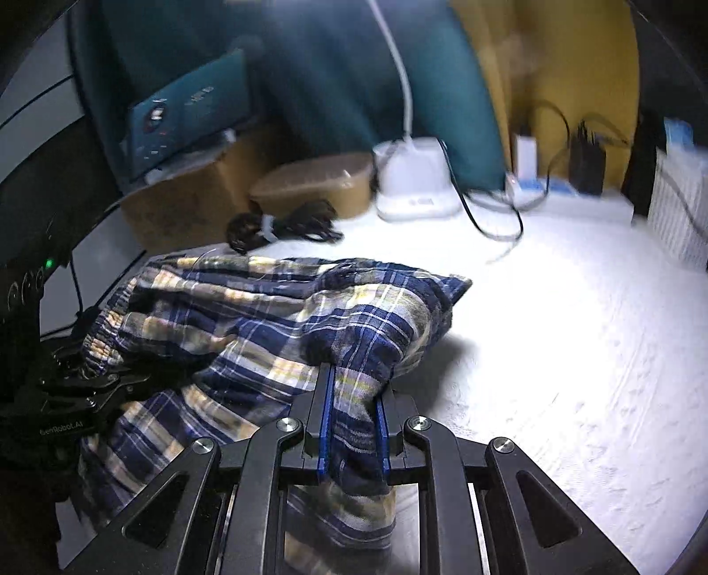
Along the viewing direction, how far away is point (314,144)?
Answer: The depth is 0.371 m.
Point (382,362) — depth?
Answer: Point (382,362) sits about 0.097 m away.
What's the depth to point (400,230)?
Answer: Close to 0.290 m.
Estimate depth: point (259,331).
Answer: It's 0.144 m away.
Depth ordering question: point (392,347) in front of point (295,95) relative to the camera? (Y/N)
Answer: Y.
What's the distance to point (474,438) from the camera position?
Answer: Looks like 0.131 m.
From point (259,331), how far is point (392,347)?
Answer: About 0.080 m.
